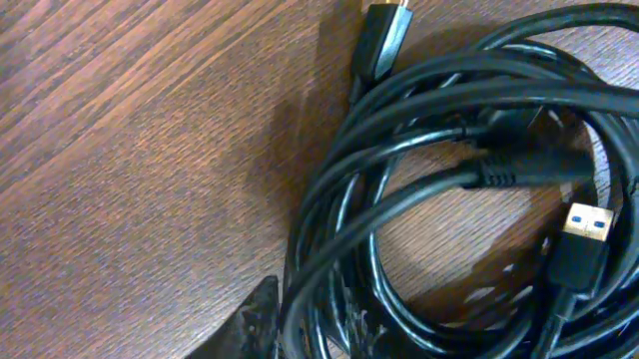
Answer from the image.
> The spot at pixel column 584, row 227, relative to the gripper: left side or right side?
right
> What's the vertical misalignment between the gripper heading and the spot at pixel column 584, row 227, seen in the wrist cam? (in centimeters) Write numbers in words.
one centimetre up
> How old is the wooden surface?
Can't tell from the photo
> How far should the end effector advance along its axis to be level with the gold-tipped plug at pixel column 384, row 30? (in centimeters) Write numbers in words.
three centimetres
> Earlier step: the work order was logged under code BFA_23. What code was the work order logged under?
The work order was logged under code BFA_23.
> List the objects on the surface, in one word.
Cables
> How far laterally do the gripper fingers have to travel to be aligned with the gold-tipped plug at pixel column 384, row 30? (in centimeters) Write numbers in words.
two centimetres to the right
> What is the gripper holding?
Nothing that can be clearly seen
